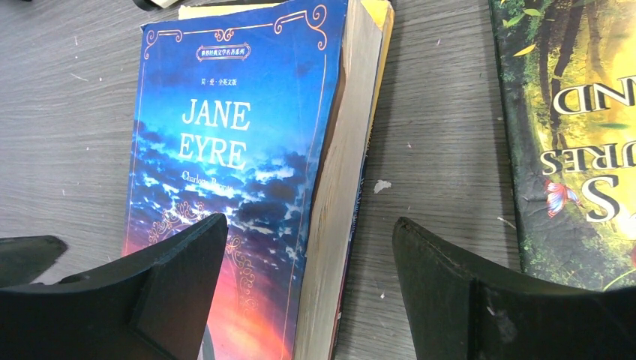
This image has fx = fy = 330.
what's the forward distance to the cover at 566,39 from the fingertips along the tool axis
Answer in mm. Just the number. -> 47
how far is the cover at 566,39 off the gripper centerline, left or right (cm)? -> 10.6 right
